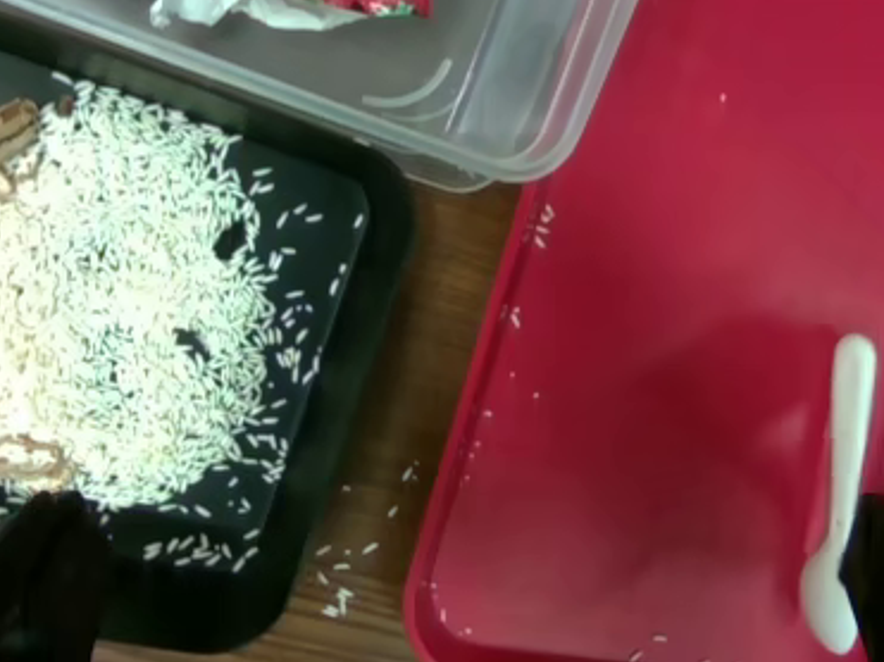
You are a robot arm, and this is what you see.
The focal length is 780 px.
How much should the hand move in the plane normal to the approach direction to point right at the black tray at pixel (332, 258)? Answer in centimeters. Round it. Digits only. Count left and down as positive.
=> 6, 6
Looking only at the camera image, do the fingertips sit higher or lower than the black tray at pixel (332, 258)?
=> lower
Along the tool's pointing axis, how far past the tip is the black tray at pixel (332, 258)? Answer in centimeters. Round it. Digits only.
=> 20
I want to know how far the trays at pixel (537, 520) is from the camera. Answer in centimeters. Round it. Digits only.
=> 34
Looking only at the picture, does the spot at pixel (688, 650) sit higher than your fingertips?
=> no
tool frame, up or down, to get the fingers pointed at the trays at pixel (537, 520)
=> down
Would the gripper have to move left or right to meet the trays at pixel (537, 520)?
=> right
